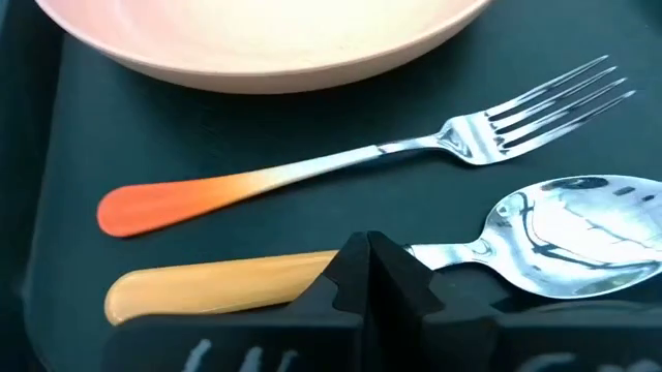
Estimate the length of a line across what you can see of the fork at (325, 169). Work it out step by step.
Physical size ≈ 20.4 cm
Edges: (104, 230), (604, 94)
Size in pixels = √((604 − 104)² + (230 − 94)²) = 518 px
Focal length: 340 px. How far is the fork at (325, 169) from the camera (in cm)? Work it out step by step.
Distance from the camera = focal length × physical size ÷ size in pixels = 340 × 20.4 ÷ 518 = 13.4 cm
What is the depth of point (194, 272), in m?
0.11
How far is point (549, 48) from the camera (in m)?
0.15
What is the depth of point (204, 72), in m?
0.11
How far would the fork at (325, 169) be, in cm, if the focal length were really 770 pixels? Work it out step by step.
Distance from the camera = focal length × physical size ÷ size in pixels = 770 × 20.4 ÷ 518 = 30.3 cm
